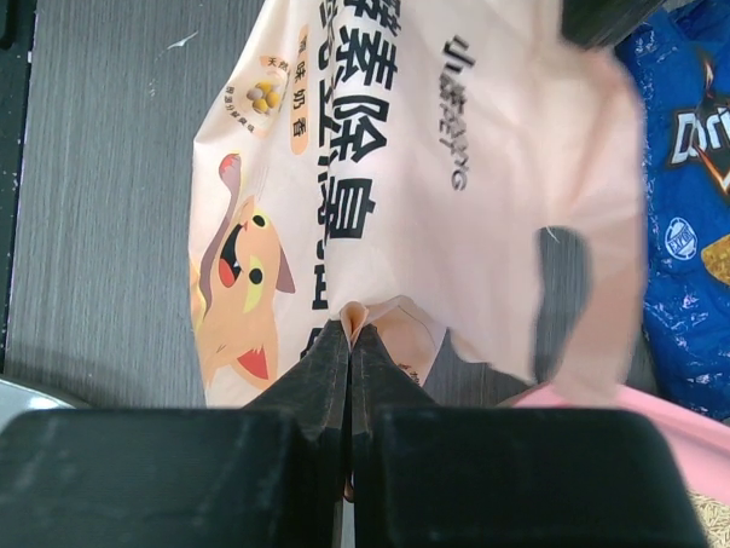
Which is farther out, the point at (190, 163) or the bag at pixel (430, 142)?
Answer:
the point at (190, 163)
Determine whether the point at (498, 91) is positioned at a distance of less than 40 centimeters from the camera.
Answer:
yes
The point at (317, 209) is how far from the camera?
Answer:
0.163 meters
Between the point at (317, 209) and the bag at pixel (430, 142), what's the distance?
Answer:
0.044 meters
